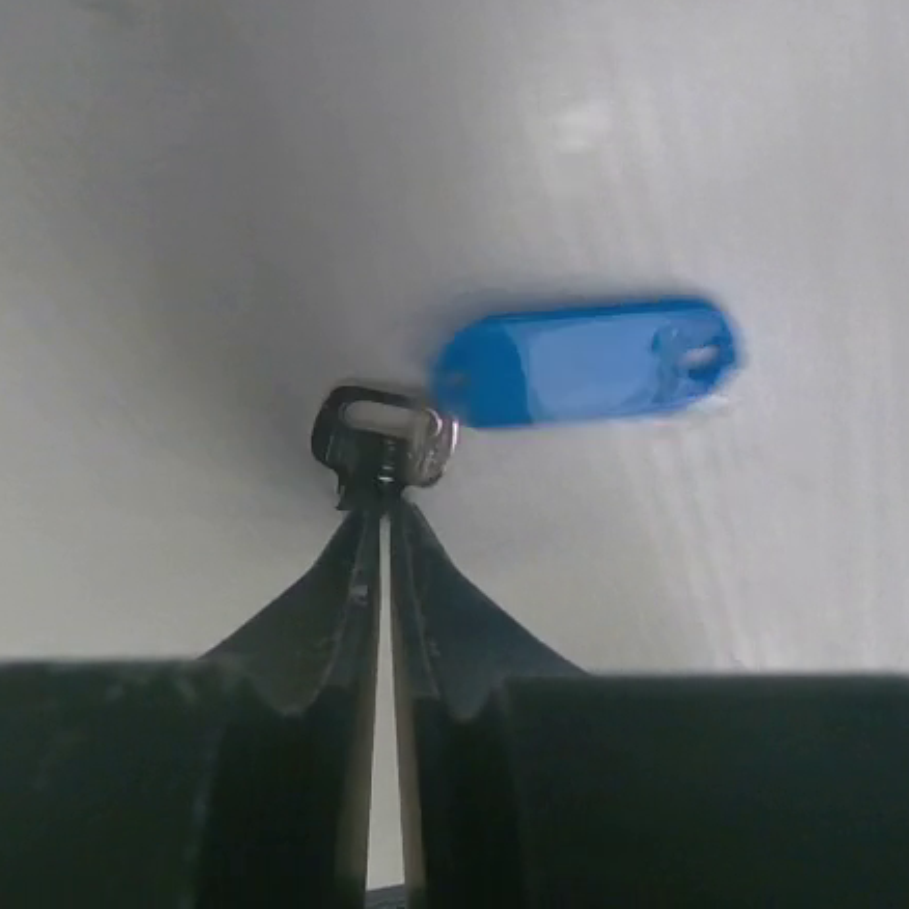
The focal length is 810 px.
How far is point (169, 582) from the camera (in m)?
0.17
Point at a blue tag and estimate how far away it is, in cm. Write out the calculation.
Pixel: (648, 357)
Opposite edges: (433, 377), (737, 349)
Size in pixels = √((737 - 433)² + (377 - 349)²) = 305 px
True size ≈ 4.8 cm
Distance from the camera = focal length × true size / size in pixels = 810 × 4.8 / 305 = 12.7 cm
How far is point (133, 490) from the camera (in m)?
0.15
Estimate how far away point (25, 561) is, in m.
0.16
